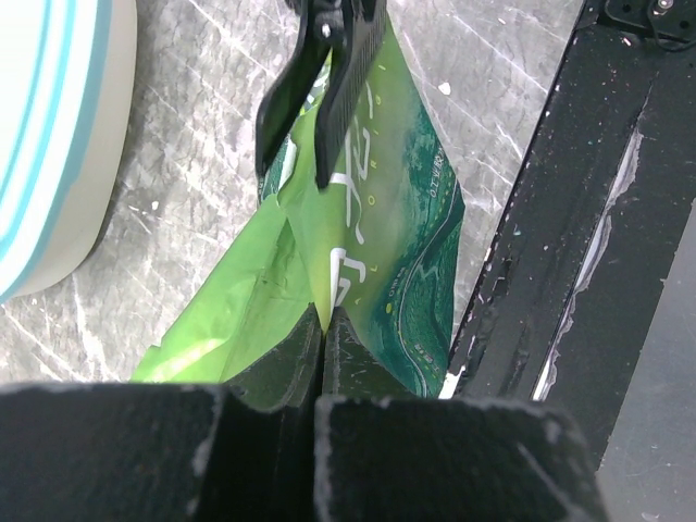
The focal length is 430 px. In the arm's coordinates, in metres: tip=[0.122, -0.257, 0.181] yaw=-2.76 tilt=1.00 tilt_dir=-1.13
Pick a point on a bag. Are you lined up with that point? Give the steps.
Bag: at (365, 245)
Spot straight below the gripper: (361, 315)
Offset right in the image ~ 0.012 m
Offset up in the image ~ 0.024 m
Image right, in the arm's axes = (cos(yaw), sin(yaw)) = (cos(-2.76), sin(-2.76)) = (-0.928, -0.372)
Image up, in the arm's axes = (-sin(yaw), cos(yaw)) = (0.372, -0.928)
Move = offset right * image right + offset up * image up = 0.012 * (-0.928, -0.372) + 0.024 * (0.372, -0.928) = (-0.002, -0.027) m
New position = tip + move = (0.122, -0.257) + (-0.002, -0.027) = (0.120, -0.284) m
Distance to move = sqrt((-0.002)**2 + (-0.027)**2) = 0.027 m
Lined up (within 0.02 m)? 0.027 >= 0.02, so no
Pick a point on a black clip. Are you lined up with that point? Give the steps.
Black clip: at (346, 27)
Spot straight below the gripper: (361, 315)
Offset right in the image ~ 0.010 m (measured parallel to the ground, though from here the point appears left of the landing spot)
Offset up in the image ~ 0.073 m
Image right, in the arm's axes = (cos(yaw), sin(yaw)) = (cos(-2.76), sin(-2.76)) = (-0.928, -0.372)
Image up, in the arm's axes = (-sin(yaw), cos(yaw)) = (0.372, -0.928)
Move = offset right * image right + offset up * image up = 0.010 * (-0.928, -0.372) + 0.073 * (0.372, -0.928) = (0.018, -0.071) m
New position = tip + move = (0.122, -0.257) + (0.018, -0.071) = (0.140, -0.328) m
Distance to move = sqrt(0.018**2 + (-0.071)**2) = 0.073 m
Lined up (within 0.02 m)? 0.073 >= 0.02, so no
